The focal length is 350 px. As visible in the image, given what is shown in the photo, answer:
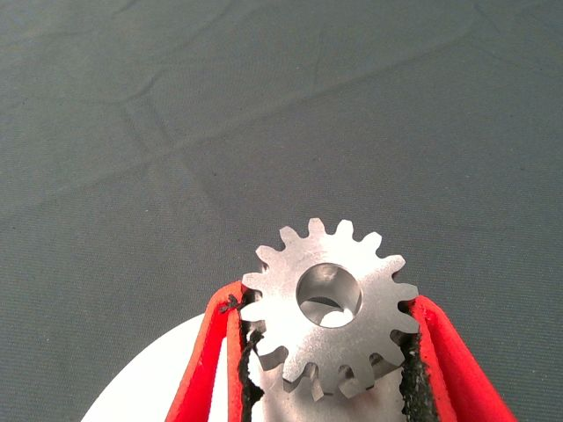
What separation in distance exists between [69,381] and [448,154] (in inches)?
7.83

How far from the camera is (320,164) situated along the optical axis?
0.579 feet

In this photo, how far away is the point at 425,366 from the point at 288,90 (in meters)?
0.173

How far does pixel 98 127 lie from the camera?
188mm

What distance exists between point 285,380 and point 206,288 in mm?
79

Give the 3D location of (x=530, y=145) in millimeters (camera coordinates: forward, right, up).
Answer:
(186, 133, 38)

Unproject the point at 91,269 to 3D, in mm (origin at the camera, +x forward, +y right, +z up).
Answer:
(147, -84, -23)

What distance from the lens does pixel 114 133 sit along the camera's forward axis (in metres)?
0.186

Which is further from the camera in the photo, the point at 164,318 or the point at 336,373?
the point at 164,318

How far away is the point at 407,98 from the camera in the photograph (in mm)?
202

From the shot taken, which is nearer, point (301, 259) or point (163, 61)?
point (301, 259)

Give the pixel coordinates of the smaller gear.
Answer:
(330, 308)

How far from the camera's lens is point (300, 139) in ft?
0.607

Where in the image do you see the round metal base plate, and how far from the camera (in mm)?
(144, 387), 117 mm

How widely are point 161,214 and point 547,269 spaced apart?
0.176 metres

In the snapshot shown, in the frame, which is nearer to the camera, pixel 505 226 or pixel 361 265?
pixel 361 265

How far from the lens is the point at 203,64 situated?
217mm

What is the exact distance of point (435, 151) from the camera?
182 mm

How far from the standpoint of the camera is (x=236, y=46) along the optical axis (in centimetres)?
22.7
